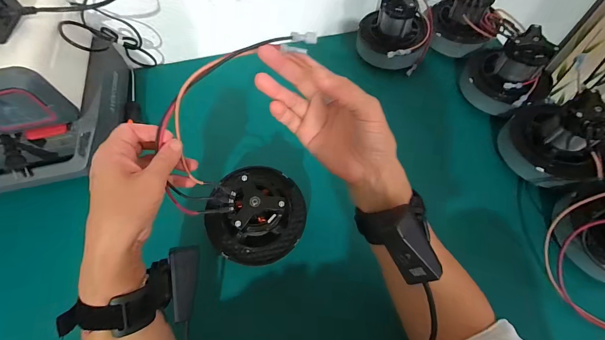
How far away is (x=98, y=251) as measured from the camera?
223 mm

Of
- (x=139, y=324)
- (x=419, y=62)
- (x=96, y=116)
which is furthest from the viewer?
(x=419, y=62)

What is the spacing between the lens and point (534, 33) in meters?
0.421

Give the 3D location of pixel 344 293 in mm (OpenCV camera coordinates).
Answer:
(54, 162, 373)

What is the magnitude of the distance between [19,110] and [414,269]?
0.508 meters

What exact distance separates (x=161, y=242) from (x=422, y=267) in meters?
0.334

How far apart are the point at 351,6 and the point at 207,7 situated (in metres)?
0.273

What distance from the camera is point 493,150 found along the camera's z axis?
1.456 feet

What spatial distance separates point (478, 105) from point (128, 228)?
1.757 ft

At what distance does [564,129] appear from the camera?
0.372m

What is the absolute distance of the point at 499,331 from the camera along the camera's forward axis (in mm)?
264

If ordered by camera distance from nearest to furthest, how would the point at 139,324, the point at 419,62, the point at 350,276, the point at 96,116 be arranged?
the point at 139,324
the point at 350,276
the point at 96,116
the point at 419,62

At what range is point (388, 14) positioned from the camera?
1.606 feet

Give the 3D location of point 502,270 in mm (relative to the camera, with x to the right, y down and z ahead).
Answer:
(281, 142, 400)

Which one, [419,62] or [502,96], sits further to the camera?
[419,62]

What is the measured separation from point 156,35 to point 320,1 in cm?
31.0

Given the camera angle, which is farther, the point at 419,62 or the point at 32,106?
the point at 419,62

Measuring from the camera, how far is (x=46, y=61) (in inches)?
14.51

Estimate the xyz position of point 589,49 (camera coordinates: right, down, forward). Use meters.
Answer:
(0.759, -0.318, 0.754)

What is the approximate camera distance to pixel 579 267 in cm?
36.6

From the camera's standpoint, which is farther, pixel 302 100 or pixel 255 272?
pixel 255 272

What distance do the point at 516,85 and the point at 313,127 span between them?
377 millimetres

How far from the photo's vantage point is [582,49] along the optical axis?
0.742 m
